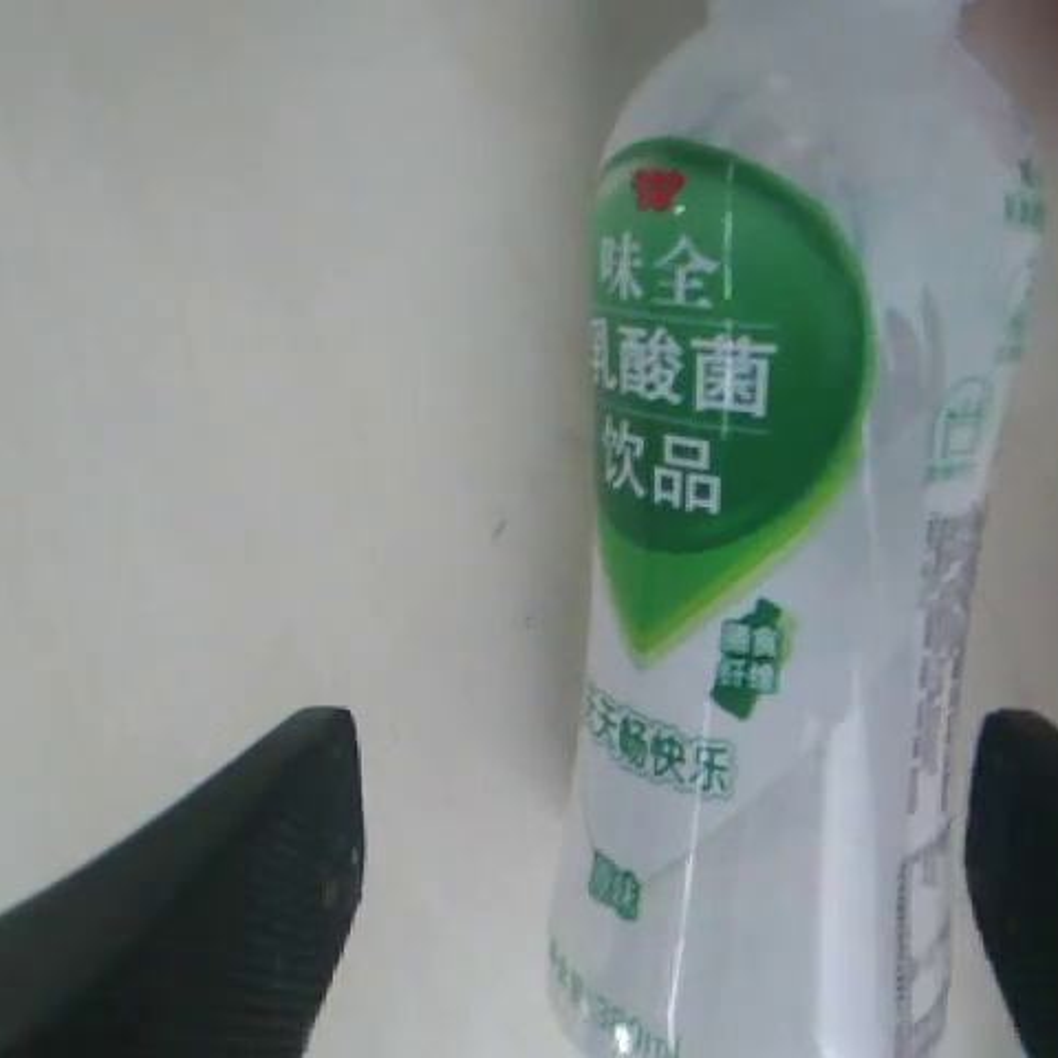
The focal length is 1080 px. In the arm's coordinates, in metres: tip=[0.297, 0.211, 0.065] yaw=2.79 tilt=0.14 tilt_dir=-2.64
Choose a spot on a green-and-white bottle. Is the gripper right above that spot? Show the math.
Green-and-white bottle: pixel (779, 532)
Spot straight below the gripper: (639, 677)
Error right in the picture ≈ 0.016 m
Error up in the picture ≈ 0.022 m
Picture right, in the arm's axes = (cos(yaw), sin(yaw)) = (cos(2.79), sin(2.79)) = (-0.939, 0.344)
Picture up, in the arm's axes = (-sin(yaw), cos(yaw)) = (-0.344, -0.939)
Move = error right * picture right + error up * picture up = 0.016 * (-0.939, 0.344) + 0.022 * (-0.344, -0.939) = (-0.023, -0.015) m
Target = tip + move = (0.297, 0.211) + (-0.023, -0.015) = (0.274, 0.196) m
Distance to move = sqrt((-0.023)^2 + (-0.015)^2) = 0.027 m
Lined up (within 0.02 m)? 0.027 >= 0.02, so no
